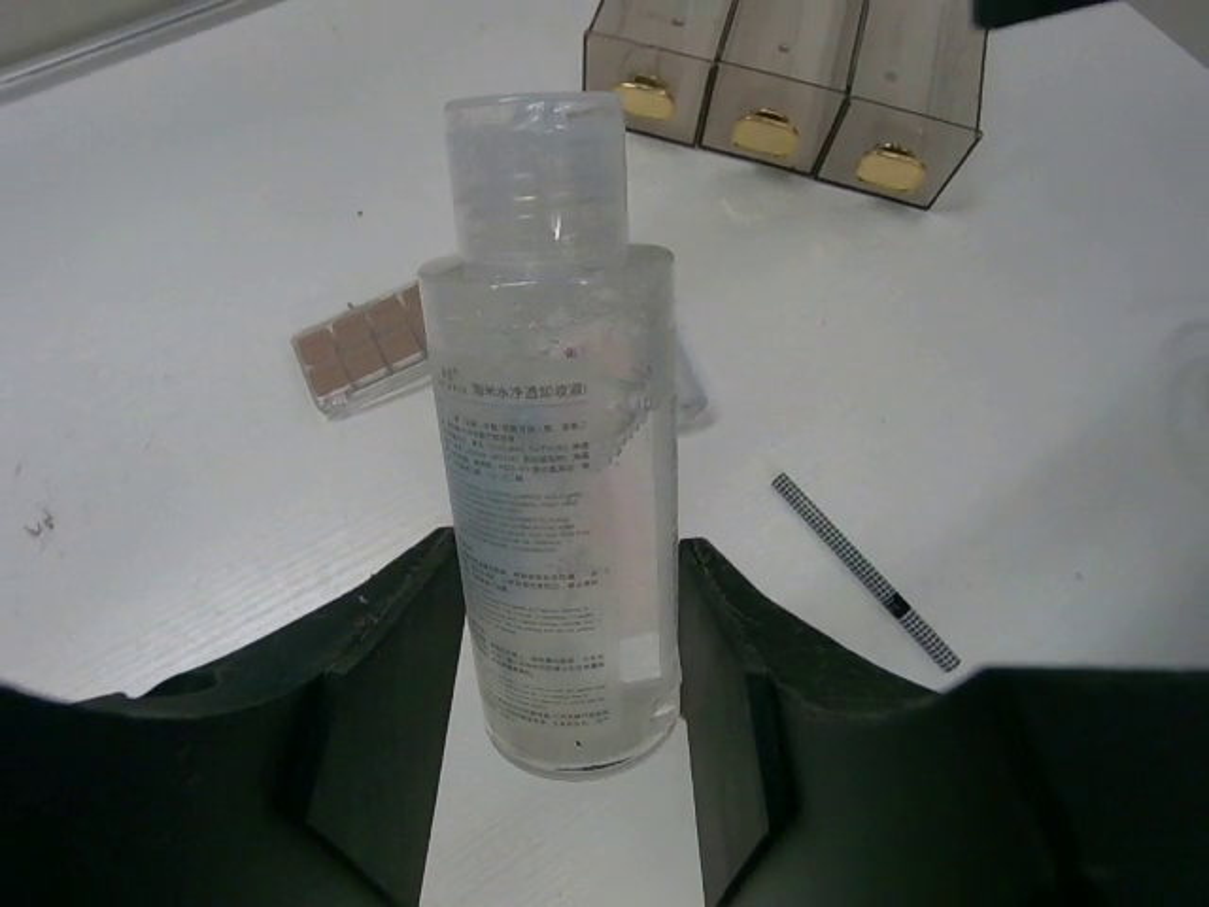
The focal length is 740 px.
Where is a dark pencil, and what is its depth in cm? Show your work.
Pixel: (888, 596)
Edge pixels: (776, 477), (954, 667)
Size in pixels = √((954 - 776)² + (667 - 477)²) = 260 px
Physical size ≈ 12.9 cm
Depth = focal length × physical size / size in pixels = 740 × 12.9 / 260 = 36.7 cm
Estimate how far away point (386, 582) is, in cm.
11.4
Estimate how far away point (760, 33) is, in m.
0.521
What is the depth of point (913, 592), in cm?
38.2
